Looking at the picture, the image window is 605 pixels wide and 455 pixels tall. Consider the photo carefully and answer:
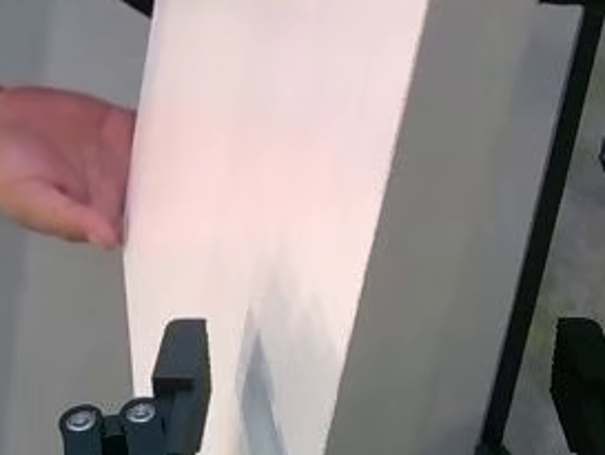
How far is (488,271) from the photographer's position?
5.329ft

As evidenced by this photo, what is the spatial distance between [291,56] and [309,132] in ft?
0.082

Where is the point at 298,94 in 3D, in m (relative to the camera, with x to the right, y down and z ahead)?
(-0.001, -0.027, 0.172)

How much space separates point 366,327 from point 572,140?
1.476 m

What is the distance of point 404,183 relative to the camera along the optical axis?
12.4 centimetres

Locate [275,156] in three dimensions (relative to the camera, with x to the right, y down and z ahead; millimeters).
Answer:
(-5, -15, 184)

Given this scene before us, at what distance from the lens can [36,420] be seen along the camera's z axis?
61.14 inches

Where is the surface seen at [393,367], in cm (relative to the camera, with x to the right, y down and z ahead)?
(1.4, 2.1, 13.7)

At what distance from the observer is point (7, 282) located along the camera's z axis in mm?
1453

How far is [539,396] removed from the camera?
1.671m

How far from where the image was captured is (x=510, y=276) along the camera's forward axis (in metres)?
1.641

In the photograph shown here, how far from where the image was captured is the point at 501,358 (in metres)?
1.746

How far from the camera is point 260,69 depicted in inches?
8.11

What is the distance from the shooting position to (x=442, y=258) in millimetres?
130

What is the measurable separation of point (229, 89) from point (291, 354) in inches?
4.05

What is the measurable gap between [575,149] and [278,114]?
1.418 meters

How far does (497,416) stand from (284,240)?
1.699 metres
